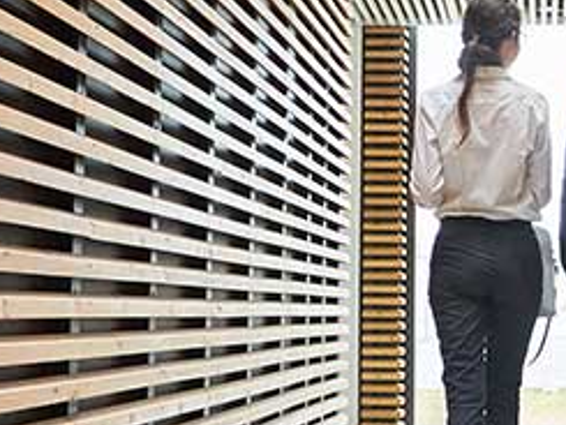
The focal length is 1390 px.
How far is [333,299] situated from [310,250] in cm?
50

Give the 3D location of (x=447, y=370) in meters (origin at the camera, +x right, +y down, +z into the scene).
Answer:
(0.40, 0.38, 3.26)

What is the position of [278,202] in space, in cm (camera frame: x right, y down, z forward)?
(1, -3, 428)

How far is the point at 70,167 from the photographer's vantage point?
8.84 ft

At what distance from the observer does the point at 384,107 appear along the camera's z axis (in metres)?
7.92

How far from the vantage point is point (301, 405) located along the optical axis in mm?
4538

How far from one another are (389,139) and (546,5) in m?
1.27

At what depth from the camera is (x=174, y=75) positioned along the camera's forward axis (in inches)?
124

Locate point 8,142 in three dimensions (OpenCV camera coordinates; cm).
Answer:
(-45, -12, 249)

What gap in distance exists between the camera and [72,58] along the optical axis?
8.37ft

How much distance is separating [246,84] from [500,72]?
74cm

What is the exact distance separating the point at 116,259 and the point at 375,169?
16.3ft

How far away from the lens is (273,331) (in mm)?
4152

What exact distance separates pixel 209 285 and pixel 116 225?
2.06ft

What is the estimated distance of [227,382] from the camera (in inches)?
145

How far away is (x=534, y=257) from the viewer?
10.7ft

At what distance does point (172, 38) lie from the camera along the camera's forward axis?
311 centimetres
